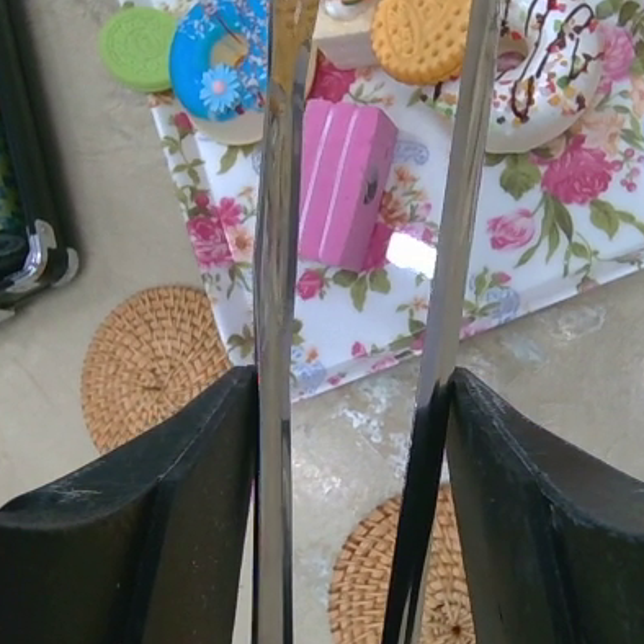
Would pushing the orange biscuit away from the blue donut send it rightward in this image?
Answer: yes
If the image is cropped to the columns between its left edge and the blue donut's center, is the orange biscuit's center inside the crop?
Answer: no
